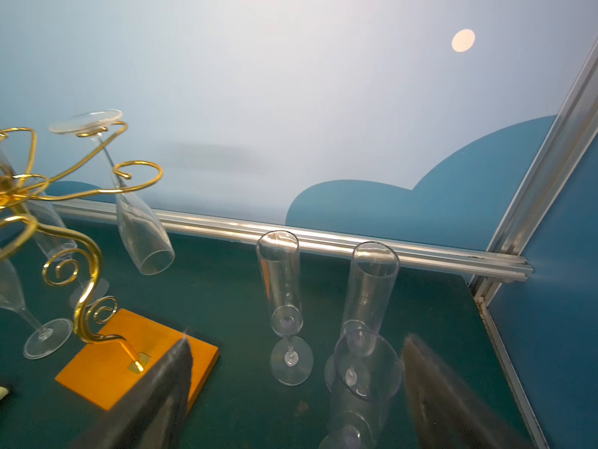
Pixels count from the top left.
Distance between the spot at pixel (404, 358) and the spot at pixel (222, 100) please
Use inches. The estimated distance from the spot at pixel (222, 100) to the spot at pixel (404, 358) is 18 in.
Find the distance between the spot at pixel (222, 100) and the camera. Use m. The z-distance from the camera to the spot at pixel (222, 100) is 0.44 m.
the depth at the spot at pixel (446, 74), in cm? Measured from the camera, the spot at pixel (446, 74) is 35 cm away.
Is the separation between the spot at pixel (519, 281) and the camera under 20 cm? No
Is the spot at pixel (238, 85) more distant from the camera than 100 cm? No
